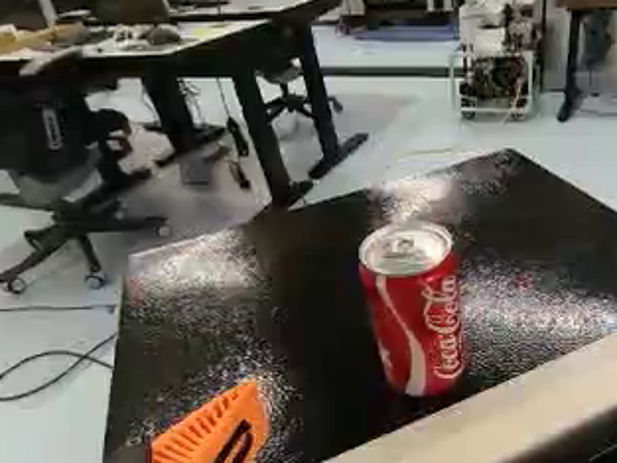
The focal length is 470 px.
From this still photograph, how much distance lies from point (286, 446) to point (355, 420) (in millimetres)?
44

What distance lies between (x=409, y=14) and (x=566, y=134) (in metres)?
3.605

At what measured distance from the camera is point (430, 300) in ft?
0.831

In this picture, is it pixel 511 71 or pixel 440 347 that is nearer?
pixel 440 347

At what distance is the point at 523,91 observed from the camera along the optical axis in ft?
9.082

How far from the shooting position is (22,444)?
1483mm

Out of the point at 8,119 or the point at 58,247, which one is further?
the point at 58,247

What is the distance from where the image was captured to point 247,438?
0.173 m

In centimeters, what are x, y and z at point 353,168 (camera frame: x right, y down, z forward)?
(25.7, -34.5, 271.2)

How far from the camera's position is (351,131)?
3219mm

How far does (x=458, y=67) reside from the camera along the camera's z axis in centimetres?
327.2

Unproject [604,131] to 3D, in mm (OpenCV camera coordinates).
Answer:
(1668, -608, 2463)

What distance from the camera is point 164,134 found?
3.760m

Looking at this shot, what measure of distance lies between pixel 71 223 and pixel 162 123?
1.292 meters

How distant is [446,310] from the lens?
0.261 metres

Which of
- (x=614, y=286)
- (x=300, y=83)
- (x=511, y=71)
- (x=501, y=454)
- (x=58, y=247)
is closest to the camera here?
(x=501, y=454)

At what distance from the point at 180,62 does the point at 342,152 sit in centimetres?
133.4

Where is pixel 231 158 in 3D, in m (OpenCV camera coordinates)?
(-0.425, -0.422, 3.167)

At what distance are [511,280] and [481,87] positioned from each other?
2821 mm

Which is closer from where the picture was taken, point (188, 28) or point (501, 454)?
point (501, 454)

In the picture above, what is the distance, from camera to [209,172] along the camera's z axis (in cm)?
304.4

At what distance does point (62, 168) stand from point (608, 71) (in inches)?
121.71

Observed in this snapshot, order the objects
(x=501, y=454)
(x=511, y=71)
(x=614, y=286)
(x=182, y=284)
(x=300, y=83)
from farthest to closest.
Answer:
(x=300, y=83), (x=511, y=71), (x=182, y=284), (x=614, y=286), (x=501, y=454)
